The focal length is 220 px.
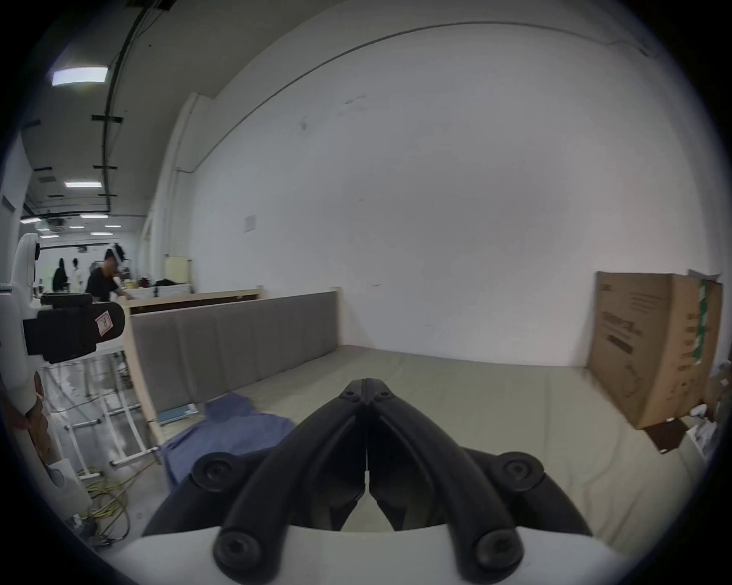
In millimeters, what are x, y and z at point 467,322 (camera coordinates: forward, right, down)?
(1040, 525, 155)

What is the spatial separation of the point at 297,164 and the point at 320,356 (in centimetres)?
147.9

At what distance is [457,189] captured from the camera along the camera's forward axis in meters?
1.00

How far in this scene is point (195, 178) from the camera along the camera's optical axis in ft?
8.99

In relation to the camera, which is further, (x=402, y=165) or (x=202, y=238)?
(x=202, y=238)

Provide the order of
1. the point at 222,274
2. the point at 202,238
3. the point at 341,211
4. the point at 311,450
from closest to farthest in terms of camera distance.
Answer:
the point at 311,450 < the point at 341,211 < the point at 222,274 < the point at 202,238

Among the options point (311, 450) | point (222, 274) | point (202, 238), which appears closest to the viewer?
point (311, 450)

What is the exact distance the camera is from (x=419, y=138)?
105.5 centimetres

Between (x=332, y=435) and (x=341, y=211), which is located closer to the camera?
(x=332, y=435)

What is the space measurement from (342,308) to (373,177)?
86.3 centimetres

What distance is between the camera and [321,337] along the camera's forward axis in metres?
1.21

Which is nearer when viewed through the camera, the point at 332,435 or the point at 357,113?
the point at 332,435

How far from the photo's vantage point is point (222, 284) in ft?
7.29

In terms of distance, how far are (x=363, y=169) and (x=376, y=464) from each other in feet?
4.77

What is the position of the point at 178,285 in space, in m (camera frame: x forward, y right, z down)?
(2.618, -2.998, -0.127)

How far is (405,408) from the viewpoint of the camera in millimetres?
80

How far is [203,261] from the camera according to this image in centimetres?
252.3

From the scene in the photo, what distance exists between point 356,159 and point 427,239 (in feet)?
2.39

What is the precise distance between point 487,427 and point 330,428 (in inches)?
26.31

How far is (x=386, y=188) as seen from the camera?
1.19 metres

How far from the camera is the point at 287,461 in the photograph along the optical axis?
5.0 centimetres

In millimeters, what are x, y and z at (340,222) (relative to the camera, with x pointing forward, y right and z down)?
(1358, -168, -456)

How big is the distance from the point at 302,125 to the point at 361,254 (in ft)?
4.45
